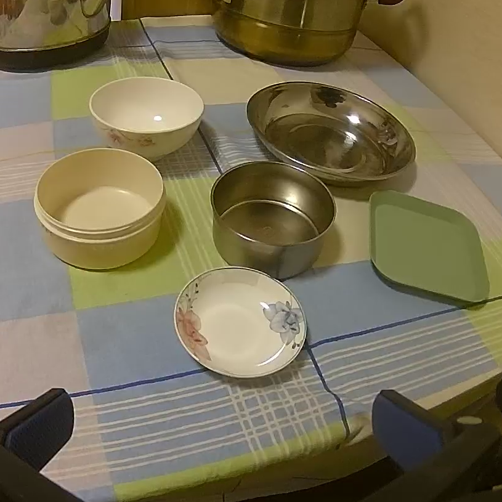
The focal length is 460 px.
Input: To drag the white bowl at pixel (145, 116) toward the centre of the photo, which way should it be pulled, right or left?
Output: right
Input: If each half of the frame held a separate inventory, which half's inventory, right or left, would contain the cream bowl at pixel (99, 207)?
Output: left
